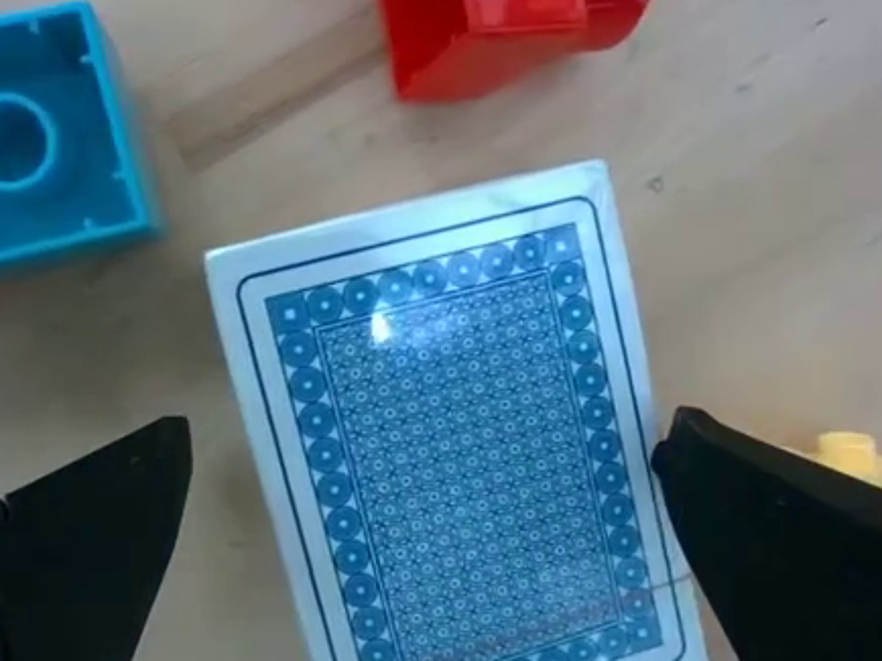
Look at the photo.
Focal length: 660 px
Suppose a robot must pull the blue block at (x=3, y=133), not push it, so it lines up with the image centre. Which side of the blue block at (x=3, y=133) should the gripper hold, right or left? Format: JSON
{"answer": "right"}
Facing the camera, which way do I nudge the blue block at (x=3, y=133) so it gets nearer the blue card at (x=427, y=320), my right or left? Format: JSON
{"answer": "left"}
